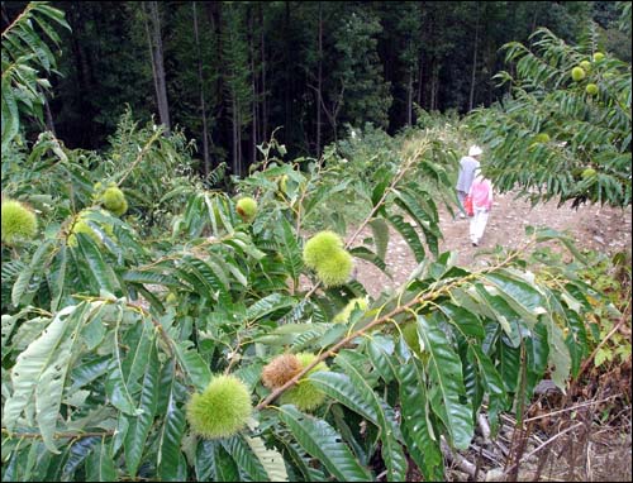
Let's figure out how wide the spiky chestnut husk at [219, 407] is.
approx. 7.3 cm

The serrated green leaf at [146, 414] — depth?
approx. 87.3 cm

Let me know the depth of the thin twig at [382, 321].
approx. 97.1 cm

